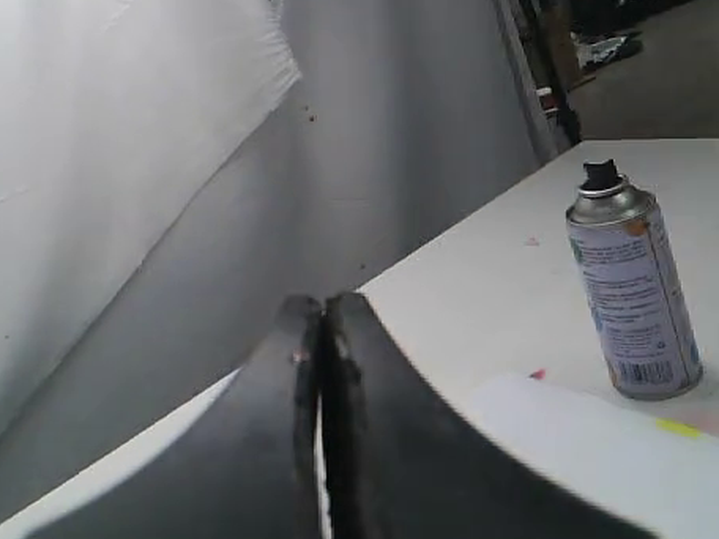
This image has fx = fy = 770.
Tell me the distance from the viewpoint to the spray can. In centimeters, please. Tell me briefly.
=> Seen from the camera, the spray can lies at a depth of 50.4 cm.
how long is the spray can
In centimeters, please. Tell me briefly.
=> End to end, the spray can spans about 16.5 cm.
